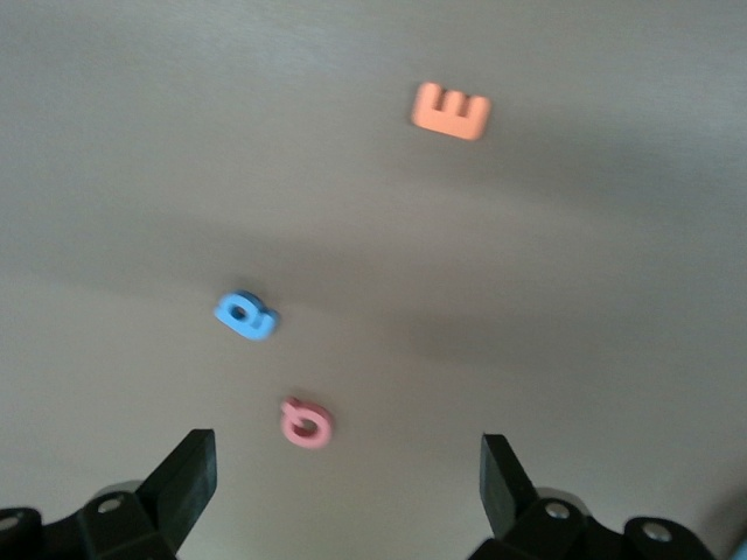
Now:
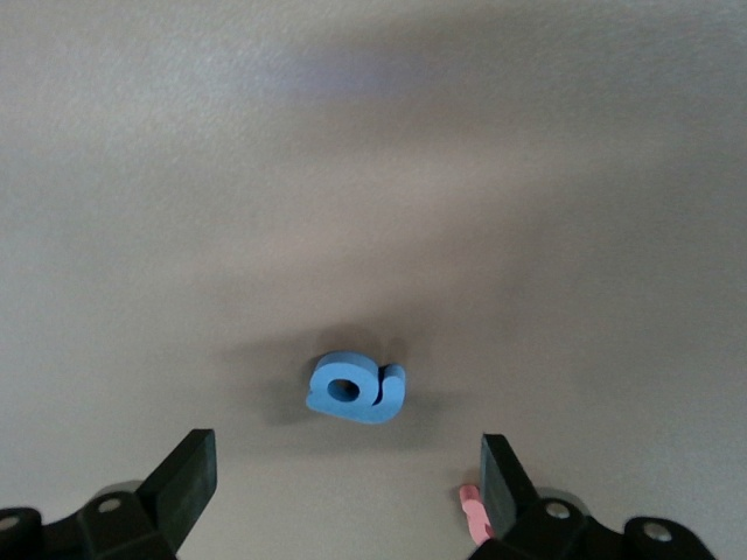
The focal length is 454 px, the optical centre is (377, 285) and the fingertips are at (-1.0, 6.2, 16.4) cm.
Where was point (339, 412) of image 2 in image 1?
[231, 324]
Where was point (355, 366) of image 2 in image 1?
[250, 303]
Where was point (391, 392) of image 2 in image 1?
[266, 325]
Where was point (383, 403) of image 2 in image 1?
[259, 329]
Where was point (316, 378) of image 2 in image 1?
[225, 300]
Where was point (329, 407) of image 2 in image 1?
[226, 320]
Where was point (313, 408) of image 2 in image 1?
[217, 316]
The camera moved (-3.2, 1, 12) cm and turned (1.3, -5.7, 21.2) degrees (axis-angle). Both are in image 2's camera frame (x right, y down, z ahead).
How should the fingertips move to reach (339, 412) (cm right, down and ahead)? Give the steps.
Match in image 1: (231, 324)
Lens distortion: small
Corrected for the turn = (231, 324) rotated by (-1.3, 5.7, -21.2) degrees = (303, 374)
Disparity in y = 374 - 412 = -38 px
Pixels from centre = 374 - 285 = 89 px
Depth = (focal length * move down - pixels from centre * move ahead) / disparity = (454 * 1 - 89 * 12) / (-38) = (454 - 1068) / (-38) = -614 / (-38) = 16.2 cm
Right of the camera = (x - centre x) * depth / focal length = (339 - 377) * 16.2 / 454 = -1.4 cm
Down from the camera = (y - centre y) * depth / focal length = (412 - 285) * 16.2 / 454 = 4.5 cm
From the fingertips = (right, down, depth) - fingertips = (-1.4, 4.5, 16.2) - (-1.0, 6.2, 16.4) = (-0.4, -1.7, -0.2) cm
Between the fingers? maybe
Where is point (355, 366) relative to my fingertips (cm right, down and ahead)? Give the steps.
Match in image 1: (250, 303)
Lens distortion: small
Corrected for the turn = (250, 303) rotated by (-1.3, 5.7, -21.2) degrees = (313, 348)
Disparity in x = 313 - 355 = -42 px
Pixels from centre = 313 - 377 = -64 px
Depth = (focal length * move right - pixels from centre * move ahead) / disparity = (454 * (-3.2) - (-64) * 12) / (-42) = (-1452.8 - (-768)) / (-42) = -684.8 / (-42) = 16.3 cm
Right of the camera = (x - centre x) * depth / focal length = (355 - 377) * 16.3 / 454 = -0.8 cm
Down from the camera = (y - centre y) * depth / focal length = (366 - 285) * 16.3 / 454 = 2.9 cm
From the fingertips = (right, down, depth) - fingertips = (-0.8, 2.9, 16.3) - (-1.0, 6.2, 16.4) = (0.2, -3.3, -0.1) cm
Between the fingers? no
